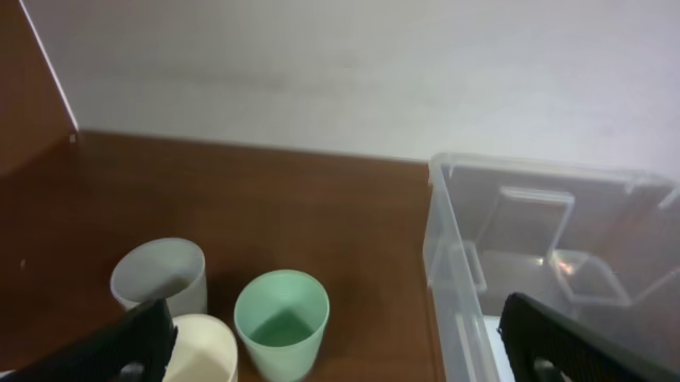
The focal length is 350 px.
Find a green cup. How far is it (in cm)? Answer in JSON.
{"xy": [282, 311], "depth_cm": 34.3}
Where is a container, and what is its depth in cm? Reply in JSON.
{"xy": [558, 232], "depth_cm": 43.9}
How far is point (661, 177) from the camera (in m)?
0.389
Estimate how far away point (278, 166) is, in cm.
60.9
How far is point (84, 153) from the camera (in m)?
0.603
